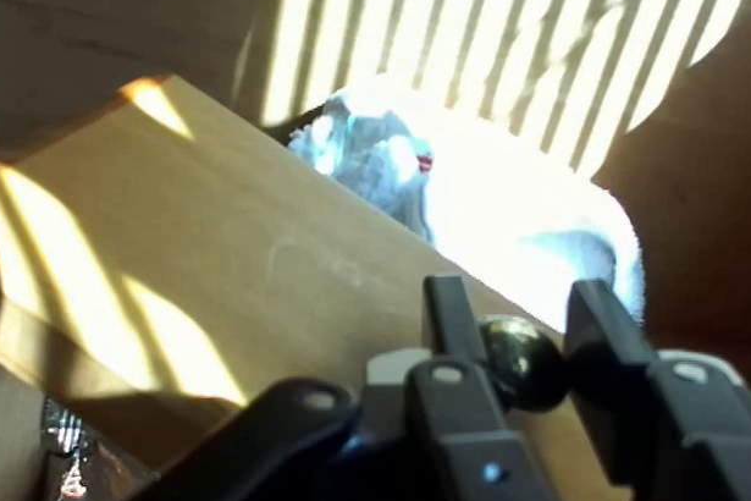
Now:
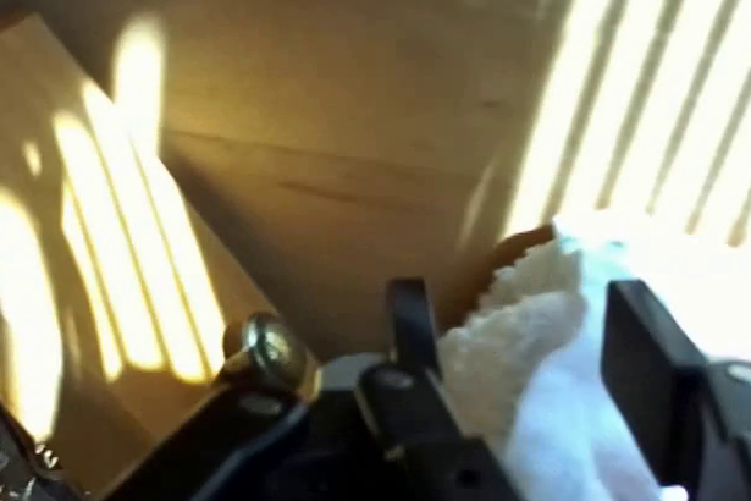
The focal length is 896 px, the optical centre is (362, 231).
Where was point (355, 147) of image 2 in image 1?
[137, 13]
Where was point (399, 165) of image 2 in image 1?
[175, 30]
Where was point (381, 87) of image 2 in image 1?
out of view
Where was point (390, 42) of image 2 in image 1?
out of view
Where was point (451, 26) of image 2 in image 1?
out of view
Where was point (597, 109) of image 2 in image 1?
out of view
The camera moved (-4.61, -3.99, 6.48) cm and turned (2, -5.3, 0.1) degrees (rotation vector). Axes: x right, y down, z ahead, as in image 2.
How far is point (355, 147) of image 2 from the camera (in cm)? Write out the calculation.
In image 1: (137, 13)
Lens distortion: small
Corrected for the turn = (137, 13) rotated by (-2, 5.3, -0.1) degrees = (224, 50)
Disparity in x = 224 - 355 = -131 px
Pixels from centre = 224 - 362 = -138 px
Depth = (focal length * move right - pixels from centre * move ahead) / disparity = (896 * (-4.61) - (-138) * 6.48) / (-131) = (-4130.56 - (-894.24)) / (-131) = -3236.32 / (-131) = 24.7 cm
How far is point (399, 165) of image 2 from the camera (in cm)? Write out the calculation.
In image 1: (175, 30)
Lens distortion: small
Corrected for the turn = (175, 30) rotated by (-2, 5.3, -0.1) degrees = (261, 66)
Disparity in x = 261 - 399 = -138 px
Pixels from centre = 261 - 362 = -101 px
Depth = (focal length * move right - pixels from centre * move ahead) / disparity = (896 * (-4.61) - (-101) * 6.48) / (-138) = (-4130.56 - (-654.48)) / (-138) = -3476.08 / (-138) = 25.2 cm
